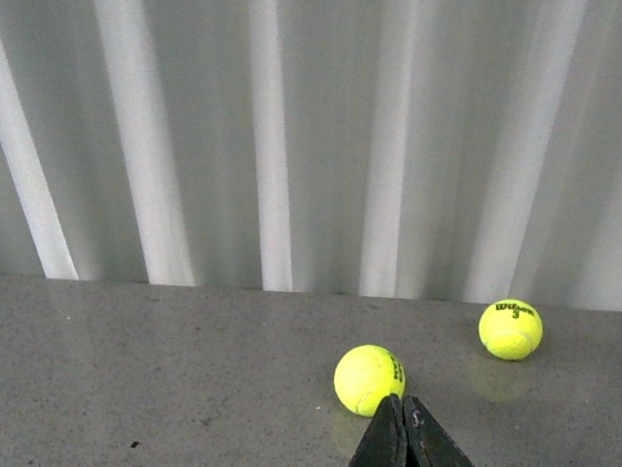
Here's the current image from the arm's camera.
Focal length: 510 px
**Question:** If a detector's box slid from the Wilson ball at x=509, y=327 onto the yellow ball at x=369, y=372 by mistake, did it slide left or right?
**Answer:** left

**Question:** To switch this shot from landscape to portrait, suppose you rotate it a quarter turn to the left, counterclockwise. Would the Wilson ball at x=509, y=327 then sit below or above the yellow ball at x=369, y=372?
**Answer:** above

